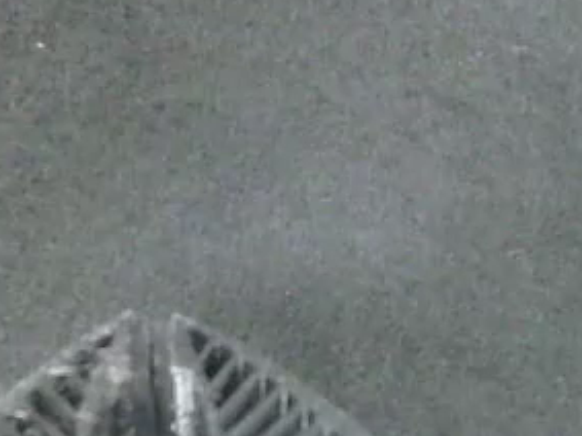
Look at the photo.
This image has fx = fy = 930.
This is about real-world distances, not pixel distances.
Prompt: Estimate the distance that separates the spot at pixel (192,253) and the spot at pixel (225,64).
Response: About 1.4 inches

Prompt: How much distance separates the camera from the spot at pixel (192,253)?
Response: About 6.3 inches

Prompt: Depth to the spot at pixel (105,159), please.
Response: About 6.3 inches

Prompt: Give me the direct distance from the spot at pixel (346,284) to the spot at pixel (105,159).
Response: About 1.9 inches

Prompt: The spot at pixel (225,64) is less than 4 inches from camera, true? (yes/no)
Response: No

